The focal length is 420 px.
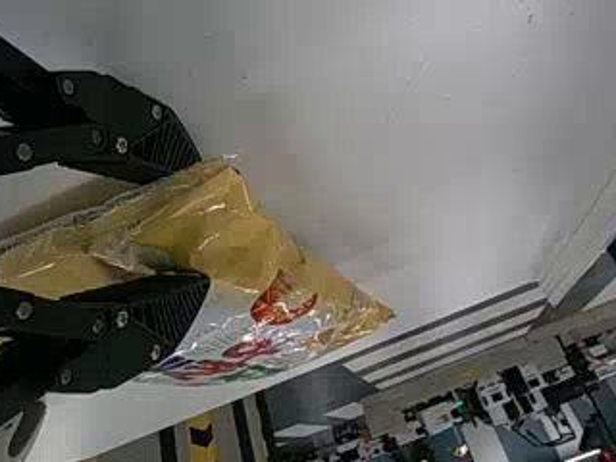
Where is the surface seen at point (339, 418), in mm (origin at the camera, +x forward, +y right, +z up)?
(7381, 571, -3330)

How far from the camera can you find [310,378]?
13.426 ft

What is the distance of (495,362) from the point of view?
6.61 meters

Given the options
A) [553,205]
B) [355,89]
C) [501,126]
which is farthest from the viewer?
[553,205]

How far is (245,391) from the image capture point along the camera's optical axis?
2.022ft

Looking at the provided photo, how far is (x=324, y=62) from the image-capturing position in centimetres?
19.0

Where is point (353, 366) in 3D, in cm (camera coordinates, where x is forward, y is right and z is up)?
(419.2, 46.0, -136.9)

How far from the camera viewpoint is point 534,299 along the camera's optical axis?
4.09 metres

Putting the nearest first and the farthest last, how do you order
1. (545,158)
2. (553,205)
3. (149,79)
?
(149,79) < (545,158) < (553,205)

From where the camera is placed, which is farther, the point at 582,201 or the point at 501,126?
the point at 582,201

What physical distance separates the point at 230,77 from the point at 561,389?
10.28m

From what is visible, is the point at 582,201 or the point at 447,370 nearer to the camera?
the point at 582,201

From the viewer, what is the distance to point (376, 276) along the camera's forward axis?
15.84 inches

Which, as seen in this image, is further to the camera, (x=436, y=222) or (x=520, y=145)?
(x=436, y=222)

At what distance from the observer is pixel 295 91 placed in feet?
0.66

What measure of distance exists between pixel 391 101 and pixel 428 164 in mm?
71

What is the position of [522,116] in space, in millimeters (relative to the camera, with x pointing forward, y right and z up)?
(259, 139, 74)

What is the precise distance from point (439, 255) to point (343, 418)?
7.94 meters

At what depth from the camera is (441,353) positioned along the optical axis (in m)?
5.04

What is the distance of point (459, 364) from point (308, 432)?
3399 mm

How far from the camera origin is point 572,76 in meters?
0.24

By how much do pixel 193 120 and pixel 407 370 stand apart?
5.68 m

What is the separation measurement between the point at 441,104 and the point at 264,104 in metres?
0.10
